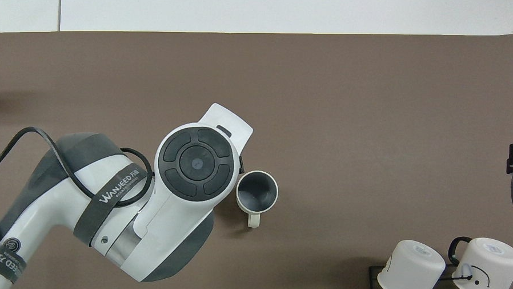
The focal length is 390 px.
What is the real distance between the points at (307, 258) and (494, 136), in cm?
50.2
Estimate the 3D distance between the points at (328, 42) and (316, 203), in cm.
37.0
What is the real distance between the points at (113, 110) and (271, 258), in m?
0.48
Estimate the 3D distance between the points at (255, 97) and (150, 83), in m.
0.24
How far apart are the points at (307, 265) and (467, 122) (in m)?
0.48
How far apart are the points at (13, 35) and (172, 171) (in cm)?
78.7
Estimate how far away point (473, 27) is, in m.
0.91
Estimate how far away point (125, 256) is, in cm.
38.7
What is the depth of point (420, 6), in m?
0.91
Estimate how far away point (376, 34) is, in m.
0.90
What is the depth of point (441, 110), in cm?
87.9
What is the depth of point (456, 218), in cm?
84.8
